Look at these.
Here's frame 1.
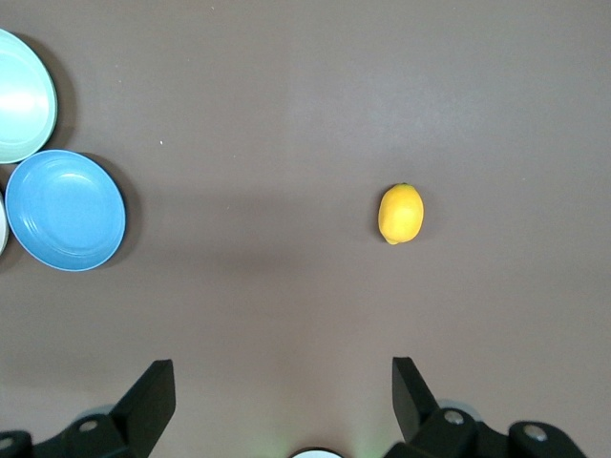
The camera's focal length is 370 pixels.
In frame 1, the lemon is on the right.
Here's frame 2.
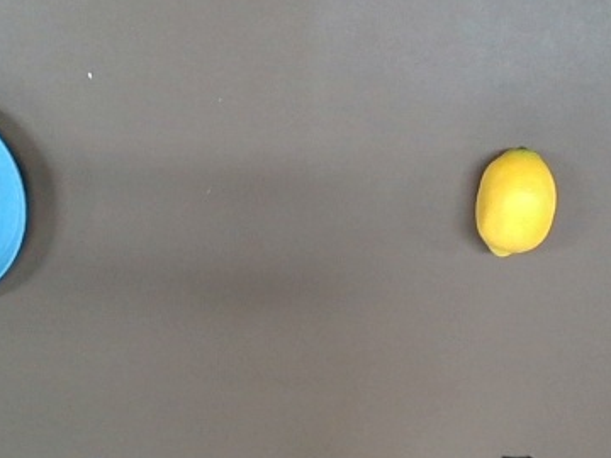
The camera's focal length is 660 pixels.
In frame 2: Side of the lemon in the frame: right.
